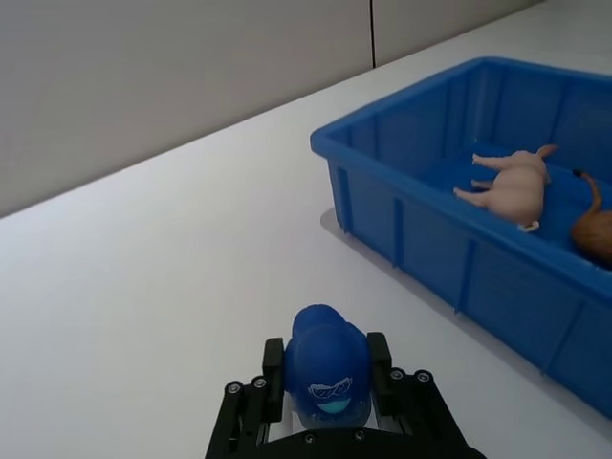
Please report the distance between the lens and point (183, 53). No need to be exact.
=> Approximately 15 in.
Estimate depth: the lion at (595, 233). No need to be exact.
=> Maybe 8 in.
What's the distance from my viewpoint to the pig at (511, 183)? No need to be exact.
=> Close to 9 in.
